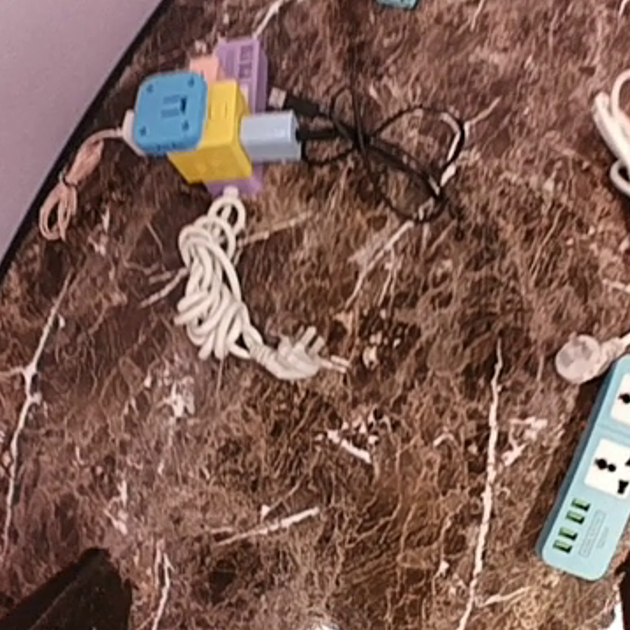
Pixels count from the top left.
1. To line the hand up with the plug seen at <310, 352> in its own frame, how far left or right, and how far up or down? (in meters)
0.043 meters left; 0.153 meters down
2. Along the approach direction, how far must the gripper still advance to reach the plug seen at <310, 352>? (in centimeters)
about 32.0 centimeters
